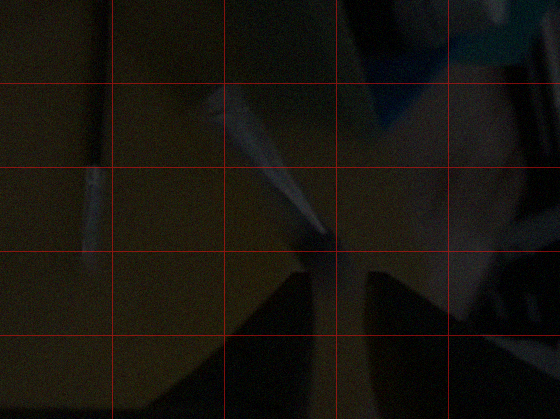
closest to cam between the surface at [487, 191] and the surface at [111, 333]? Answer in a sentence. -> It's the surface at [111, 333].
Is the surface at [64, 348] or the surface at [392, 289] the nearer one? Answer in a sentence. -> The surface at [392, 289] is nearer the lens.
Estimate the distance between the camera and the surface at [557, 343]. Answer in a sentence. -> That's 660 mm.
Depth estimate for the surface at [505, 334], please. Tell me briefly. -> Looks like 694 mm.
